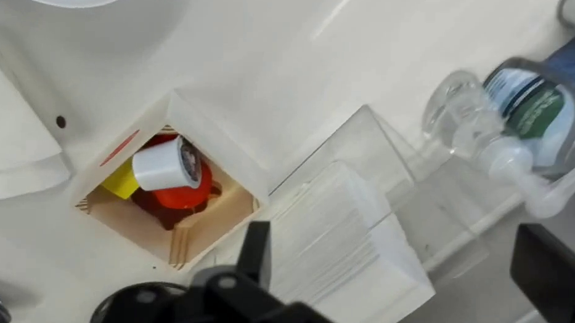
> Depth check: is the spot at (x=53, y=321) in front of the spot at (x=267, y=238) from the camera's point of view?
Nope.
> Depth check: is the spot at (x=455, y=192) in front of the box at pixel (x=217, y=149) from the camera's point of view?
Nope.
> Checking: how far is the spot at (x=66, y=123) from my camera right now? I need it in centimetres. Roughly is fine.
45 cm.
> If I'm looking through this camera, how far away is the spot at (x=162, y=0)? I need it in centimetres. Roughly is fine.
40 cm.
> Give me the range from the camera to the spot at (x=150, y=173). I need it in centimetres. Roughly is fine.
39 cm.
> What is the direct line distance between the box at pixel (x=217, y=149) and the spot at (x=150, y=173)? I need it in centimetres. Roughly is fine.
7 cm.
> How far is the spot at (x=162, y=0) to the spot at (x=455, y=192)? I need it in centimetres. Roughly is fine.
39 cm.
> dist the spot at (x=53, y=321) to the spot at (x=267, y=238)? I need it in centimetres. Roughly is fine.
56 cm.
